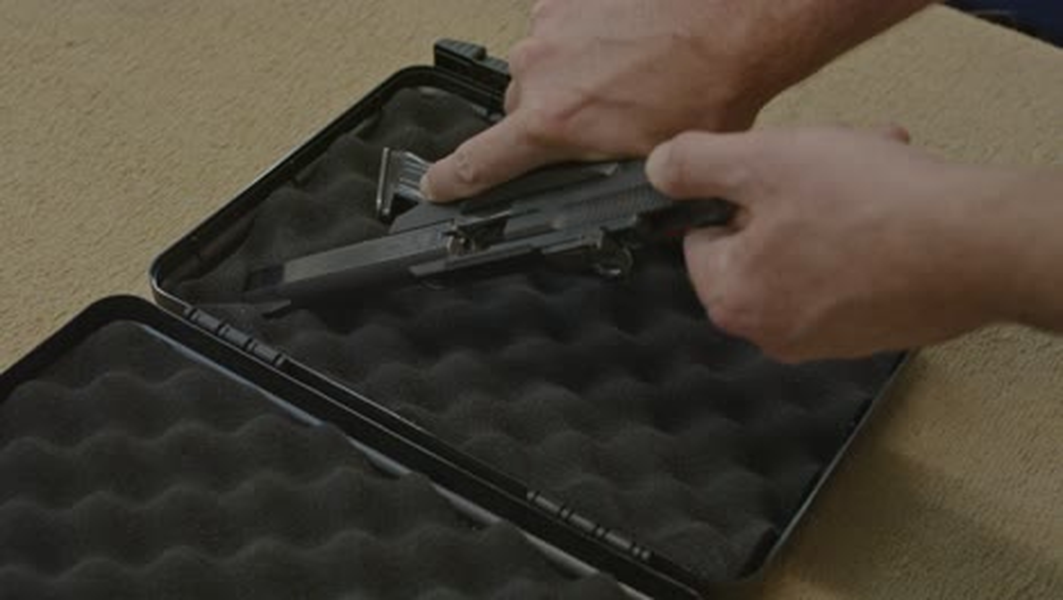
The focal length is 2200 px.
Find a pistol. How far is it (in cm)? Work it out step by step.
Pixel: (496, 230)
Endpoints: (250, 276), (727, 203)
Size in pixels = √((727 − 250)² + (276 − 203)²) = 483 px
True size ≈ 18.5 cm
Distance = focal length × true size ÷ size in pixels = 2200 × 18.5 ÷ 483 = 84.3 cm
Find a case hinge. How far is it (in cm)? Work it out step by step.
Pixel: (589, 526)
Endpoints: (528, 494), (648, 557)
Size in pixels = √((648 − 528)² + (557 − 494)²) = 136 px
True size ≈ 5.0 cm
Distance = focal length × true size ÷ size in pixels = 2200 × 5.0 ÷ 136 = 80.9 cm
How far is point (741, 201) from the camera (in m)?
0.758
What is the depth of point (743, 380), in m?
0.870
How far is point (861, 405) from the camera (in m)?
0.860
